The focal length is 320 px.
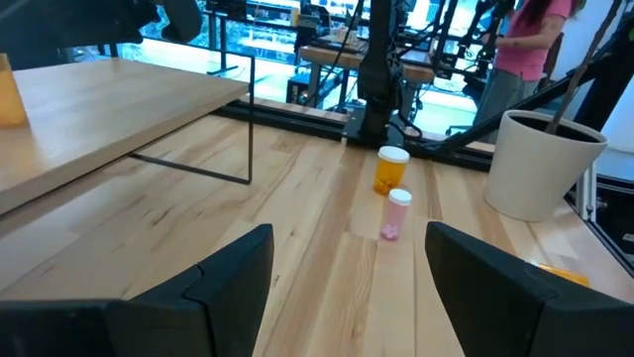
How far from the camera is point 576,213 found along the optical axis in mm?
530

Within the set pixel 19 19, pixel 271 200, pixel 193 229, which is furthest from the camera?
pixel 271 200

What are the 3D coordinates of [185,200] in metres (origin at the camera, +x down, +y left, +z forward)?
(0.025, 0.176, 0.418)

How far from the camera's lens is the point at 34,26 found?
7.35 inches

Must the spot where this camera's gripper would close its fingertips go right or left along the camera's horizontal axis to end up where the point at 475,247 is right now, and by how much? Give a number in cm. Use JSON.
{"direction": "right", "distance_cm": 3.0}

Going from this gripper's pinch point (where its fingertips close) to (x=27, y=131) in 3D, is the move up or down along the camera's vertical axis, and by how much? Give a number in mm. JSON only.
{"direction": "up", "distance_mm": 53}

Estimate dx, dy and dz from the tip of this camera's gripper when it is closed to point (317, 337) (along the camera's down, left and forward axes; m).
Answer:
(0.114, 0.012, 0.163)

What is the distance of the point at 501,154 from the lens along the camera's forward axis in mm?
481

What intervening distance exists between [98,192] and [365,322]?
0.36 m

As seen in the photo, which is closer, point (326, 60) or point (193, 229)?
point (193, 229)

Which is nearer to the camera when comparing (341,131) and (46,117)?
(46,117)

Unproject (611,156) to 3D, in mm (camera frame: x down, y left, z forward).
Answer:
(-264, -3016, 3283)

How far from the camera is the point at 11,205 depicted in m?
0.16

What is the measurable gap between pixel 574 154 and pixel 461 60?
2.45m

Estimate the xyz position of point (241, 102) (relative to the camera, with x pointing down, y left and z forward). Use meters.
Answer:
(-0.184, 0.184, 0.748)

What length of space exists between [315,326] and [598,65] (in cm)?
59.9

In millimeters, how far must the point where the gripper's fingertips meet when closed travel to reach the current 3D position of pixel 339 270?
249

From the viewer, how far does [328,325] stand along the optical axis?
284mm

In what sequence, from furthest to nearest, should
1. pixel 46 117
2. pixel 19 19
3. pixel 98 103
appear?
pixel 98 103 → pixel 46 117 → pixel 19 19

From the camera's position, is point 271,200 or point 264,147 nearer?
point 271,200

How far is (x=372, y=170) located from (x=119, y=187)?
39.3 centimetres

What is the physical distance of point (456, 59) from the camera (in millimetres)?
2530

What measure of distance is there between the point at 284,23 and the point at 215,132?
348.0 cm

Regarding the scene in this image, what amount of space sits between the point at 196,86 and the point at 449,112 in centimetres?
375.8

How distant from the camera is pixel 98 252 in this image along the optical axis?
0.32 meters

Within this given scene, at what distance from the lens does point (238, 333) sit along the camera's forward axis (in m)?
0.07

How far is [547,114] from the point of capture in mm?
551
